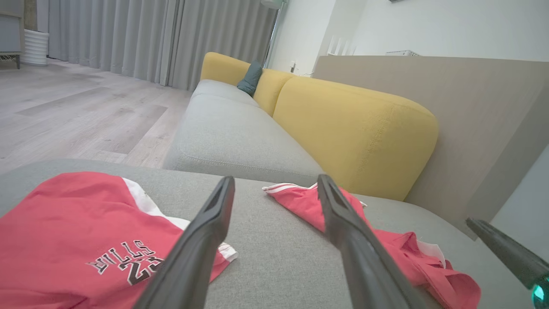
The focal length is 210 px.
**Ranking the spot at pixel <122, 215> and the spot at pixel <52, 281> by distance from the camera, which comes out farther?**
spot at pixel <122, 215>

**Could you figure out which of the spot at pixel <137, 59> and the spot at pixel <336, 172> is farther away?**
spot at pixel <137, 59>

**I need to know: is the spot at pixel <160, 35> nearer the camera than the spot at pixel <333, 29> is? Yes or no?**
No.

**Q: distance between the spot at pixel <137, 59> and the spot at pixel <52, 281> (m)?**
3.81

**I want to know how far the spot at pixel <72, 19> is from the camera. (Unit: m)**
2.63

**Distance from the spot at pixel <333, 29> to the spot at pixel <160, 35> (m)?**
2.61

